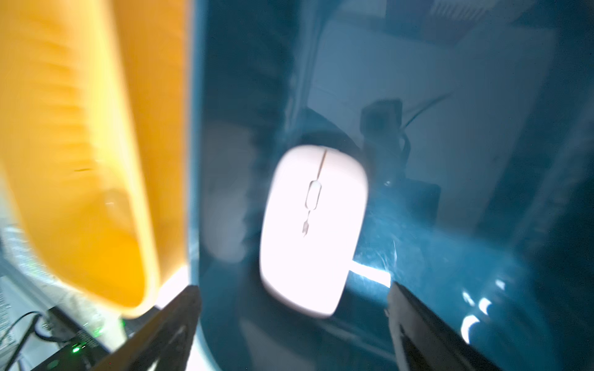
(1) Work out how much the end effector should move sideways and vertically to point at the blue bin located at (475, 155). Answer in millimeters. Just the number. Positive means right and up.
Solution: (93, 52)
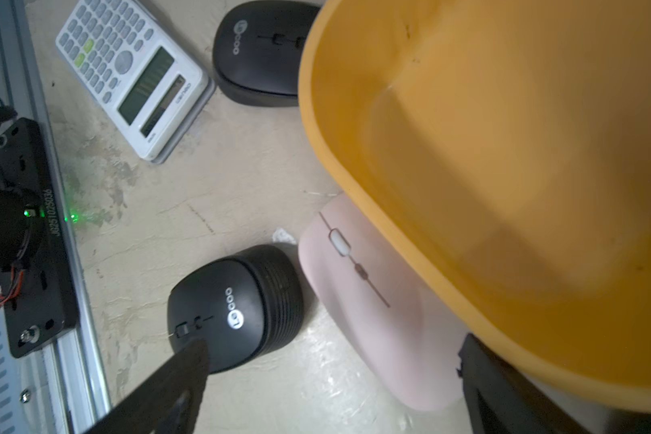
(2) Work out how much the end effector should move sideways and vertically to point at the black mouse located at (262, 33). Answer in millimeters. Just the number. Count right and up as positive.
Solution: (-45, 102)
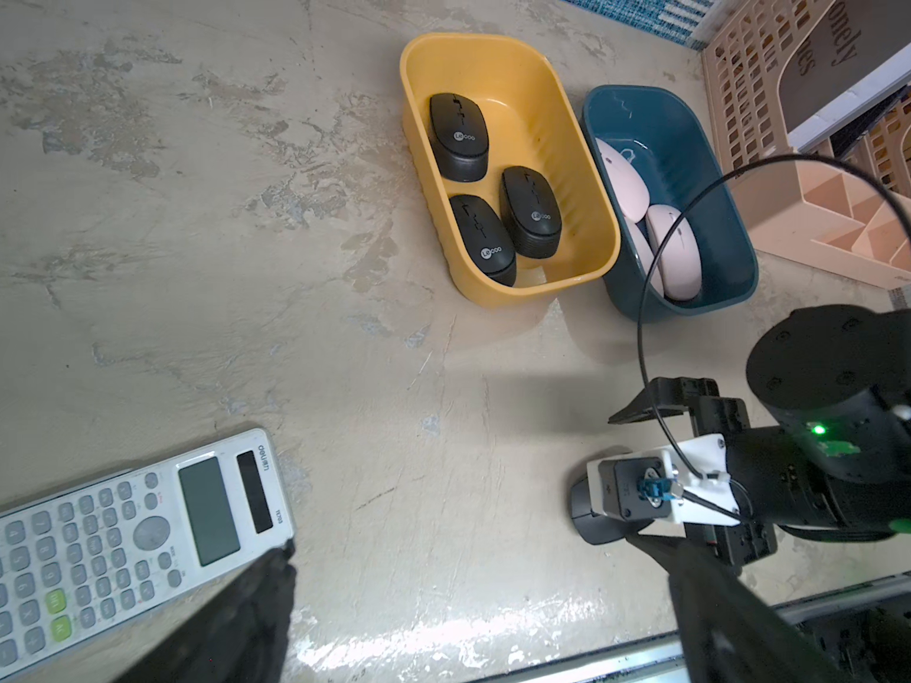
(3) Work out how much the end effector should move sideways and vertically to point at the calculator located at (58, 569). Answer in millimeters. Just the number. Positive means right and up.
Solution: (-245, -119)
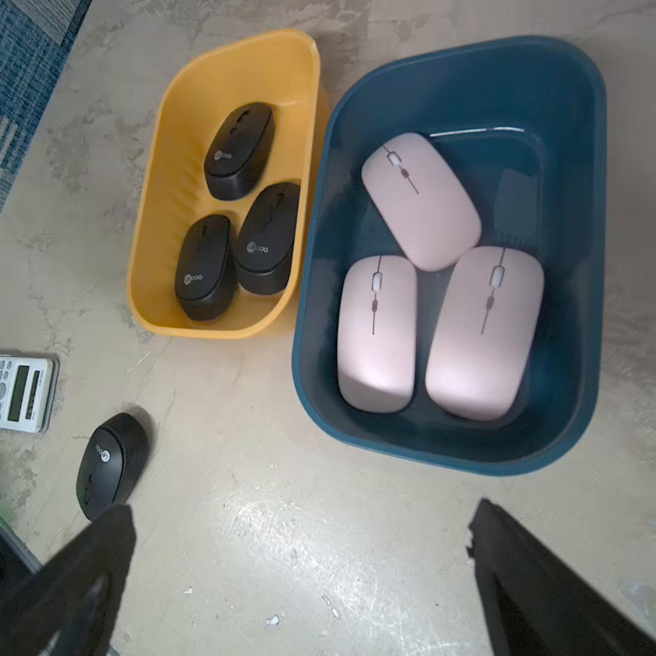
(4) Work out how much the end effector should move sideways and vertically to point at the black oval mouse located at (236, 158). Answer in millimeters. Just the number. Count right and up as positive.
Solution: (-63, 65)
